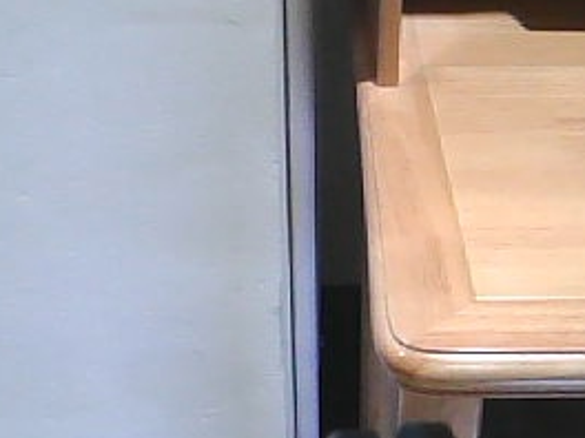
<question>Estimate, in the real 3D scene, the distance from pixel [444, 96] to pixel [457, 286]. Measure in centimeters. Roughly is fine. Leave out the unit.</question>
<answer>23</answer>
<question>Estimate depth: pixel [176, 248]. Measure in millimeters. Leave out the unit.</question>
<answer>780</answer>
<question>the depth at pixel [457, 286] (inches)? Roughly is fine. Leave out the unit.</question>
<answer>20</answer>
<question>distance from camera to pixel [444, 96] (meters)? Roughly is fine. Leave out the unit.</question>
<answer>0.71</answer>
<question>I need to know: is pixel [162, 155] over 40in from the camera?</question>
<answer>no</answer>
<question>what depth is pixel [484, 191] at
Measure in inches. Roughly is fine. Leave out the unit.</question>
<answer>23</answer>
